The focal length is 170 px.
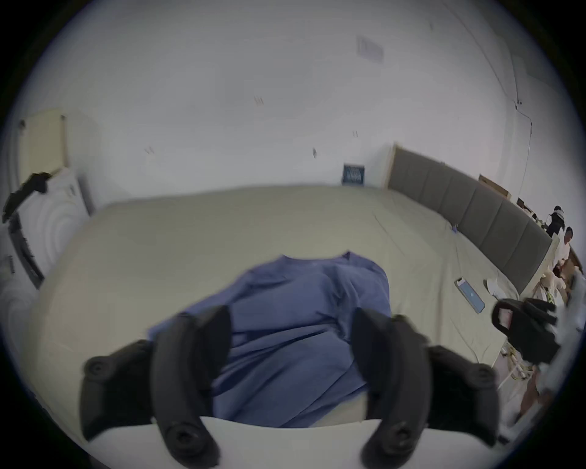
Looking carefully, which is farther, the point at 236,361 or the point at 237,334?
the point at 237,334

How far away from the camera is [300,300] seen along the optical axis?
0.981 ft

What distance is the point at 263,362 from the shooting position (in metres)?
0.22

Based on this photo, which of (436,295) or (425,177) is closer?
(436,295)

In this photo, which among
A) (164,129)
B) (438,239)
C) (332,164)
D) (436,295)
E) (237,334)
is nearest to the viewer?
(237,334)

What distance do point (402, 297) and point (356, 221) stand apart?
35.7 cm

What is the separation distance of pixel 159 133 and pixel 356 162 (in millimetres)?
1236

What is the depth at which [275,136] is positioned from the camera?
0.85 m

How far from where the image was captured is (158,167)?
2.425ft

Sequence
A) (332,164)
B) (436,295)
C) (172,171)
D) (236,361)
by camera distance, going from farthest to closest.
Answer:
(332,164), (172,171), (436,295), (236,361)

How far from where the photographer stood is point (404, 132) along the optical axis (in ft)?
3.29

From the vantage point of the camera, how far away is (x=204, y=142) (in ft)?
2.50

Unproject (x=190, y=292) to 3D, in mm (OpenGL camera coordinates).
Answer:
(-227, -126, -327)

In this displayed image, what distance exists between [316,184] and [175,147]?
2.907 ft

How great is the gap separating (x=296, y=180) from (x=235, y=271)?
782mm

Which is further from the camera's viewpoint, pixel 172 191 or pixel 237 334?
pixel 172 191

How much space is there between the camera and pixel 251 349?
0.764 ft

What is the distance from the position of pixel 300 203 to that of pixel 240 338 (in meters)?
0.61

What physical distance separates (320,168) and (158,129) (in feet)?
3.28

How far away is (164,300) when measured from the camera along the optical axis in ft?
0.97

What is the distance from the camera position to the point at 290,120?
82.0 centimetres

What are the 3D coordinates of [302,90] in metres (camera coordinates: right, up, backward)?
(0.051, 0.792, -0.731)

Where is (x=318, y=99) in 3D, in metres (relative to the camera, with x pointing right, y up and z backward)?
(0.140, 0.770, -0.776)
